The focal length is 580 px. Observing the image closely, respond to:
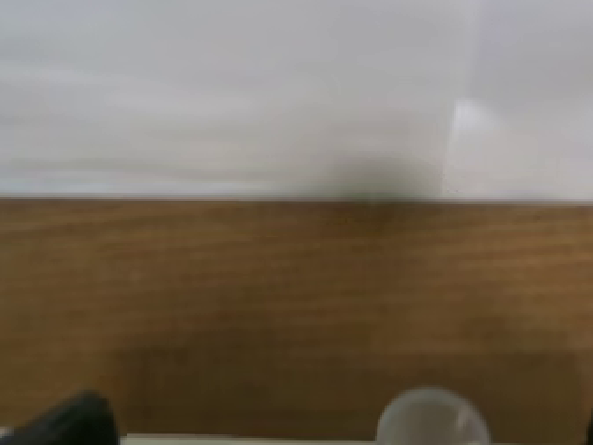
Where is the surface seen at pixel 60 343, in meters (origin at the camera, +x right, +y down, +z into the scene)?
(-0.099, 0.052, 0.250)

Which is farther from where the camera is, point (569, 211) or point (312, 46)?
point (569, 211)

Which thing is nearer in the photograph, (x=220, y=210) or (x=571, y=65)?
(x=571, y=65)

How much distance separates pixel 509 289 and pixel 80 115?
0.656ft

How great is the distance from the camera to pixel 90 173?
0.951 ft

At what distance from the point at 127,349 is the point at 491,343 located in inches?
5.94

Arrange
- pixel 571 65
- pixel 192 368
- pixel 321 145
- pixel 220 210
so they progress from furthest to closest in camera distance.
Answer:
pixel 220 210, pixel 321 145, pixel 192 368, pixel 571 65

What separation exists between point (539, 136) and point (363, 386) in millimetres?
128

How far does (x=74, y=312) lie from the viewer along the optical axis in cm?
25.9

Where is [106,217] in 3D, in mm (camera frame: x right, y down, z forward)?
(-92, -2, 291)

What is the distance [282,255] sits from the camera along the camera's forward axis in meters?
0.265

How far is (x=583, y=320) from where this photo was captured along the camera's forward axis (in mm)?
228

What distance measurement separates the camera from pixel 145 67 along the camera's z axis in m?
0.234

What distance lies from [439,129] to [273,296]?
0.101 metres

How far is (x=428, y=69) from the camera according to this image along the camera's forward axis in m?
0.218

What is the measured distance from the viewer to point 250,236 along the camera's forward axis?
274 millimetres

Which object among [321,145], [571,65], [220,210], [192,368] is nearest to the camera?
[571,65]

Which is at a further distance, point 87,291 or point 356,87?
point 87,291

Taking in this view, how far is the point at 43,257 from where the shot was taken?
0.920ft

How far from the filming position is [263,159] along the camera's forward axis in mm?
267

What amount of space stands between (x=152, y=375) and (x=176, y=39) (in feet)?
0.430

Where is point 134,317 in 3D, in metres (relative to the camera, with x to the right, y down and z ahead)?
(-0.069, 0.041, 0.254)

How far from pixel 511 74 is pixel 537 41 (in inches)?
0.62
